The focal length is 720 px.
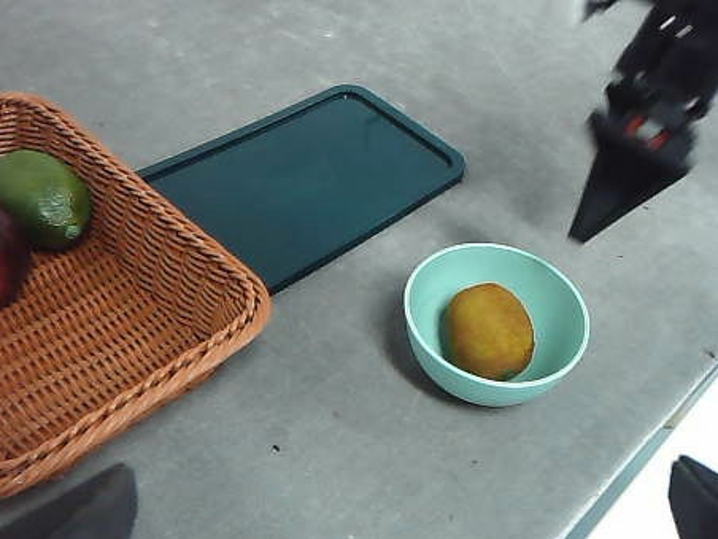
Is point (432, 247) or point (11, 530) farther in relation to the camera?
point (432, 247)

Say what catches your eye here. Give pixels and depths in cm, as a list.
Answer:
- orange-brown fruit (490, 329): 46.0 cm
- grey desk (364, 527): 40.5 cm

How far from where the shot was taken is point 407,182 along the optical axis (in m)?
0.620

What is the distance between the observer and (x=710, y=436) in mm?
467

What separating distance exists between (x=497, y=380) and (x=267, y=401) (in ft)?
0.489

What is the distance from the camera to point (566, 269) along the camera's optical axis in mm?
567

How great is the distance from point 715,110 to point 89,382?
66.4 cm

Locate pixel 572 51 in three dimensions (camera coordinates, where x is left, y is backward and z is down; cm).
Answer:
(-24.0, -81.1, -24.4)

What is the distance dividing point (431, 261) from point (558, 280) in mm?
88

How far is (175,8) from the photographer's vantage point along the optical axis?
0.789 m

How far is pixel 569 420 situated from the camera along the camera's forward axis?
46.8 centimetres

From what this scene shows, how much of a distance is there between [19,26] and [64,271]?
0.350 meters

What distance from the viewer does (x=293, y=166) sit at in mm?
621

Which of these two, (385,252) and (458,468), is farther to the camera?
(385,252)

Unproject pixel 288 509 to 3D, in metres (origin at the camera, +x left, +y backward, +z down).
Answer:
(0.040, -0.410, 0.137)

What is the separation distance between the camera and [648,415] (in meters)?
0.475

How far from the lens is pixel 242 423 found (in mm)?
446

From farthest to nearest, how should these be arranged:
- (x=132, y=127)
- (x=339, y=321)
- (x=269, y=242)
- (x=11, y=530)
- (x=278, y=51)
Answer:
(x=278, y=51) > (x=132, y=127) > (x=269, y=242) > (x=339, y=321) > (x=11, y=530)
